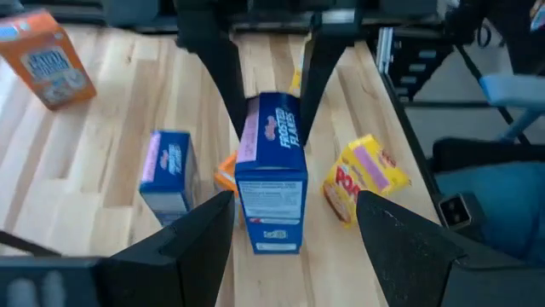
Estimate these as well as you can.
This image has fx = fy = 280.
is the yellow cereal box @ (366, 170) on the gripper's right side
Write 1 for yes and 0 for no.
1
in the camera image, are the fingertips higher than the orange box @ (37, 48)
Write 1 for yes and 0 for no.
0.
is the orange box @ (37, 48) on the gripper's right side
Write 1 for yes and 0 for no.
0
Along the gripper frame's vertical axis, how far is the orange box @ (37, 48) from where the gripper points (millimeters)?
Up: 66 millimeters.
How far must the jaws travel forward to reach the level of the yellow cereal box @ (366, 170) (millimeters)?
About 189 millimeters.
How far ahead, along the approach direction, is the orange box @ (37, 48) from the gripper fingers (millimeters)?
About 287 millimeters.
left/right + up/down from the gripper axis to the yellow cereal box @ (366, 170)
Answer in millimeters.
Right: 93 millimeters, then down: 65 millimeters.
